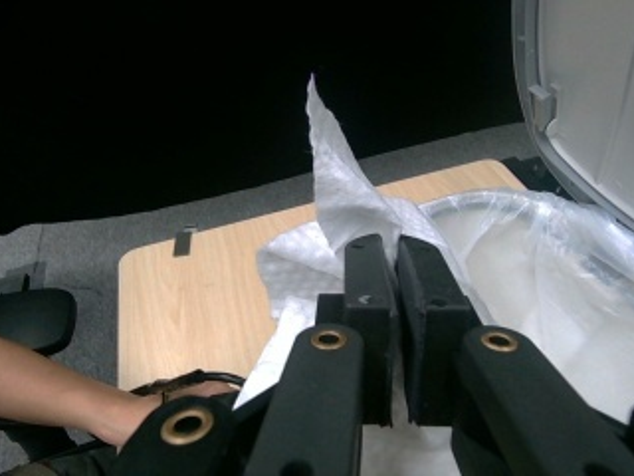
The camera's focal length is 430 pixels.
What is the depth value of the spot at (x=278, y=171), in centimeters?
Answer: It's about 145.1cm away.
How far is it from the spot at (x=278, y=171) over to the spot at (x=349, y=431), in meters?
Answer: The distance is about 1.426m.
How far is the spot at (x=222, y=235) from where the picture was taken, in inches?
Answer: 24.4in.
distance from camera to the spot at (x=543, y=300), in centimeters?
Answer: Somewhere near 29.0cm.
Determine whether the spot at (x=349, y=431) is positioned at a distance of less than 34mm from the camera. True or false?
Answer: False.
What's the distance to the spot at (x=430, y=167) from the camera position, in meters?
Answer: Around 1.520m.
